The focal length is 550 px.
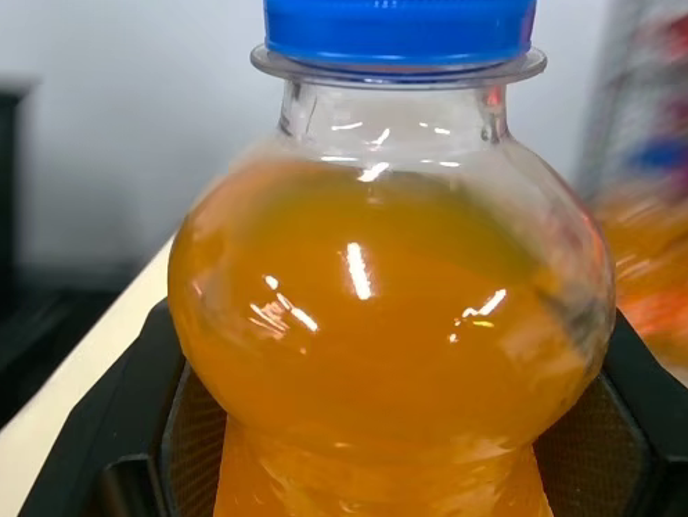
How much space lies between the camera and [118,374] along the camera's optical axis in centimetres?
6.7

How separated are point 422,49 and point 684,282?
396mm

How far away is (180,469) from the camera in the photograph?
6.2 centimetres

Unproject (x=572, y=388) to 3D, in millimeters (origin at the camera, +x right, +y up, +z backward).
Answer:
(27, -15, -66)

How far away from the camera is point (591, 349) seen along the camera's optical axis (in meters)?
0.067

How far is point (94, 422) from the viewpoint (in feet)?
0.201

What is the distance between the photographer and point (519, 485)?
0.263ft

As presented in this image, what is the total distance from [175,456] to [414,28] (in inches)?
2.09

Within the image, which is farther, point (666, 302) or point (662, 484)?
point (666, 302)

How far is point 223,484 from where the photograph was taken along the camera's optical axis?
79 mm

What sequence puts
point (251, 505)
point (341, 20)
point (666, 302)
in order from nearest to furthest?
point (341, 20) < point (251, 505) < point (666, 302)

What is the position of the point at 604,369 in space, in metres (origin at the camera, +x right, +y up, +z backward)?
(0.033, -0.014, -0.071)

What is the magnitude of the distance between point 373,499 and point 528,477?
2.5 cm

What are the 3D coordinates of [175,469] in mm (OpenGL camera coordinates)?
(-19, -24, -61)

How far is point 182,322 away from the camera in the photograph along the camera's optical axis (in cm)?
6.5

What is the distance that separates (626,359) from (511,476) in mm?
23

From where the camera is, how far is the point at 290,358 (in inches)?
2.41

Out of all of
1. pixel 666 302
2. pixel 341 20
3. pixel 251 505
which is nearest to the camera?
pixel 341 20

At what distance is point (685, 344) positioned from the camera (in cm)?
39.4

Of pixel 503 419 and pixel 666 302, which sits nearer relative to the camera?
pixel 503 419

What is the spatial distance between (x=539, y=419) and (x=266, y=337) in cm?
3.3
